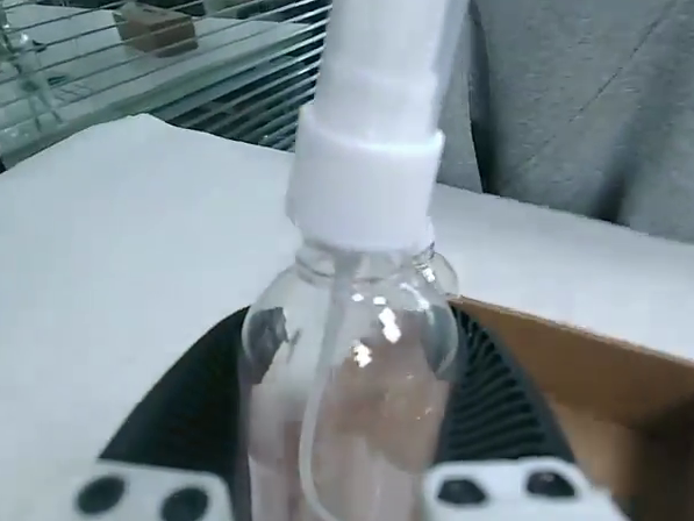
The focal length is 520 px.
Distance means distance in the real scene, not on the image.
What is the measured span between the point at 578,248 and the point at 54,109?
0.664m

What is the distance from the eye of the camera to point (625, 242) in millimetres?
402

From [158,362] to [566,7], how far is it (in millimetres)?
359

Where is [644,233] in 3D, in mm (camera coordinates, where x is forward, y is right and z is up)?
(398, 229, 21)

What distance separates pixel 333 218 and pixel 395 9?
0.034 meters

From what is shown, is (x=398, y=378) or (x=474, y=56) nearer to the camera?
(x=398, y=378)

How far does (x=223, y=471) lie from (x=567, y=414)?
0.241 meters

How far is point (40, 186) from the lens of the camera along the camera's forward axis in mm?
574

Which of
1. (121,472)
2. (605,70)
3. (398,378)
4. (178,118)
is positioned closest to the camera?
(121,472)

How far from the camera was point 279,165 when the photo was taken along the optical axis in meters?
0.572

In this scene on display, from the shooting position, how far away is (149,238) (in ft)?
1.537

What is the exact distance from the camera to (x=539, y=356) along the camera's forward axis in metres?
0.265

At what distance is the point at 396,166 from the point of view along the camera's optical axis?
85mm

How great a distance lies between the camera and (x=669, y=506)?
233mm

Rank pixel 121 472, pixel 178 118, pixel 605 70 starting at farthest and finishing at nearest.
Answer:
pixel 178 118 → pixel 605 70 → pixel 121 472

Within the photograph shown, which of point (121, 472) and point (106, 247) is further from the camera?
point (106, 247)

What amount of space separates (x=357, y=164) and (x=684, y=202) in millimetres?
363

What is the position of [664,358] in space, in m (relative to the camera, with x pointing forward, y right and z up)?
(0.231, 0.141, -0.044)

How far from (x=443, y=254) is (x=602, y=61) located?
0.568 feet

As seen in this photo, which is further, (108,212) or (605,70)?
(108,212)

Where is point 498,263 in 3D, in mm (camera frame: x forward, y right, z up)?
(396, 115, -2)

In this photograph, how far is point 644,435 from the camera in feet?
0.850

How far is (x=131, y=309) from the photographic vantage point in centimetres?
39.1
